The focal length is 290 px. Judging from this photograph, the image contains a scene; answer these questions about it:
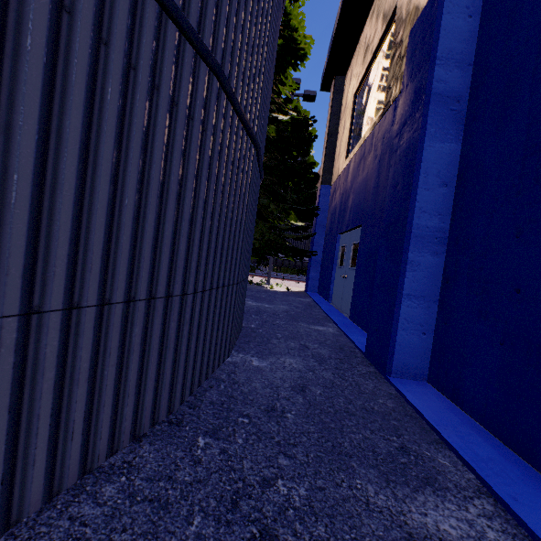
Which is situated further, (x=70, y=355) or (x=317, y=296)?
(x=317, y=296)

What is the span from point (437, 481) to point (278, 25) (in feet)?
20.6

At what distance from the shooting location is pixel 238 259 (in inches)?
144

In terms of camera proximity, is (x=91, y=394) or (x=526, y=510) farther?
(x=526, y=510)

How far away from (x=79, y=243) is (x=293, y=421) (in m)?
2.11

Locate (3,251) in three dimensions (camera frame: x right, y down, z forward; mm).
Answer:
(-1045, -75, 1124)

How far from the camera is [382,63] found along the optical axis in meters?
8.11

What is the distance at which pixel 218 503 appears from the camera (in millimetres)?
1586

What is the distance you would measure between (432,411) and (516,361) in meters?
0.91

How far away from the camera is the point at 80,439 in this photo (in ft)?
5.17

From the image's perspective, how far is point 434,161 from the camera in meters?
3.66

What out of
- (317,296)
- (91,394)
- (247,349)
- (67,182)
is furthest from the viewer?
(317,296)

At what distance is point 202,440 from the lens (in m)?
2.08

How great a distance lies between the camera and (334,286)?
34.7 feet

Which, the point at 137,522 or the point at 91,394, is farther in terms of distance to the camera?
the point at 91,394

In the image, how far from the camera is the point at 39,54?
1150mm

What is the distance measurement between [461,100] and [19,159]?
14.7 ft

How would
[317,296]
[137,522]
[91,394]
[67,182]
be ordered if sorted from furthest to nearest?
[317,296] > [91,394] > [137,522] > [67,182]

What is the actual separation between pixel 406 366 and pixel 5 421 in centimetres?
386

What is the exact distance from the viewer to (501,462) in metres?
2.24

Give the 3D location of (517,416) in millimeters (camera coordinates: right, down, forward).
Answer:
(1985, 1178, 2404)

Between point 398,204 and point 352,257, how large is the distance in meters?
4.61

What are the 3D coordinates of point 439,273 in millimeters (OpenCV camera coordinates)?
(2116, 33, 3710)
